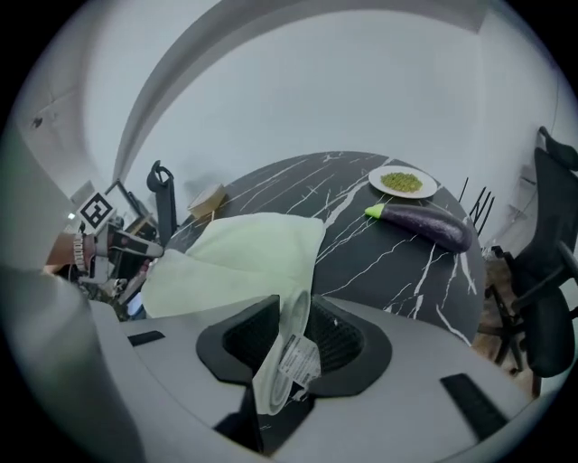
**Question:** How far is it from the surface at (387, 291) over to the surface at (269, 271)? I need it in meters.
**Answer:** 0.152 meters

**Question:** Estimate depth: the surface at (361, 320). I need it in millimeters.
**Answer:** 62 millimeters

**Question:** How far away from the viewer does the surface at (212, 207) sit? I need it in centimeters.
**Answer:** 41.6 centimeters

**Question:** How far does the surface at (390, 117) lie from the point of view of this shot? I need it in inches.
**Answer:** 16.1 inches

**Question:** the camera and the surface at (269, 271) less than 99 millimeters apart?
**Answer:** No

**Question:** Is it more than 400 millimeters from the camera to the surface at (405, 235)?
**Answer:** No

